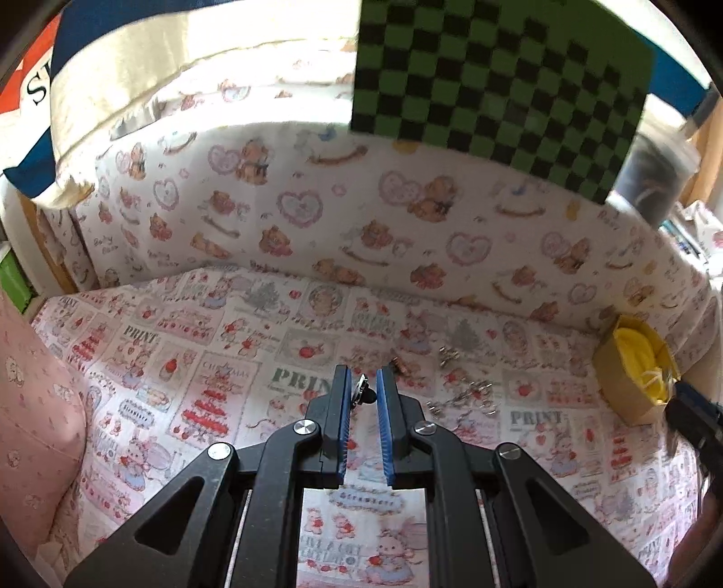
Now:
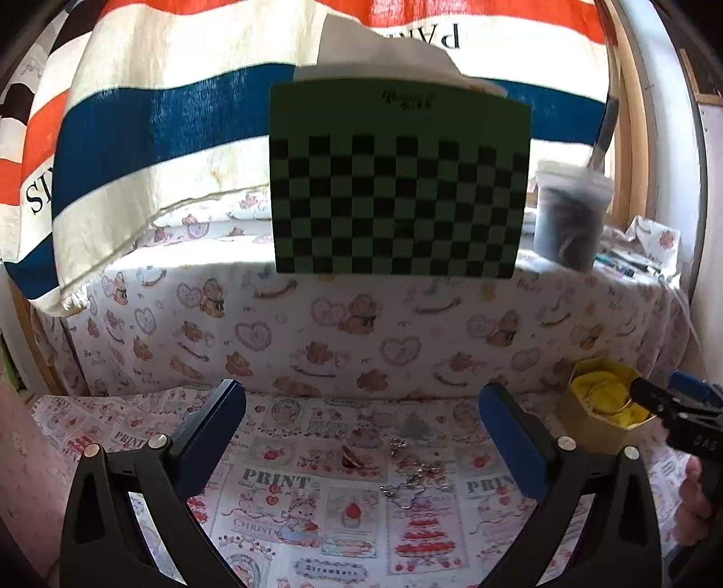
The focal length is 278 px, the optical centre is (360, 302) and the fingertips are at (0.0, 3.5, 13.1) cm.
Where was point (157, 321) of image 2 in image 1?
[180, 193]
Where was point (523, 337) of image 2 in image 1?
[587, 271]
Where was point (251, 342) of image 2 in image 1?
[295, 215]
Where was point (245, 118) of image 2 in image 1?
out of view
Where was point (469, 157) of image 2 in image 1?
[596, 68]
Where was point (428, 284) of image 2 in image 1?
[518, 183]
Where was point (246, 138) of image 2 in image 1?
out of view
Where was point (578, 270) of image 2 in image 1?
[650, 225]
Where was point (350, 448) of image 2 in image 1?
[397, 351]
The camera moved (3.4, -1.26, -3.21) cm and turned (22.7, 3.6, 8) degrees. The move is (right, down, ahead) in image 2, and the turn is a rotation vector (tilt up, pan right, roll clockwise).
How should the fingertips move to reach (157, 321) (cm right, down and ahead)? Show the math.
Same point in image 1: (180, 193)
Lens distortion: too large to triangulate
Estimated depth ≈ 22.8 cm
Right of the camera ≈ -20.7 cm
Down from the camera ≈ 2.0 cm
Offset = (right, down, depth) - fingertips = (-20.7, 2.0, 22.8) - (0.0, 3.5, 13.1) = (-20.7, -1.5, 9.7) cm
Would the fingertips close on that exact spot? no
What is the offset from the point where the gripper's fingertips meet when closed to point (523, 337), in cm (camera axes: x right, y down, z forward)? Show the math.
Same point in image 1: (587, 271)
Lens distortion: too large to triangulate
Estimated depth ≈ 22.9 cm
Right of the camera ≈ 15.5 cm
Down from the camera ≈ 3.4 cm
Offset = (right, down, depth) - fingertips = (15.5, 3.4, 22.9) - (0.0, 3.5, 13.1) = (15.5, -0.1, 9.8) cm
Would the fingertips close on that exact spot? no
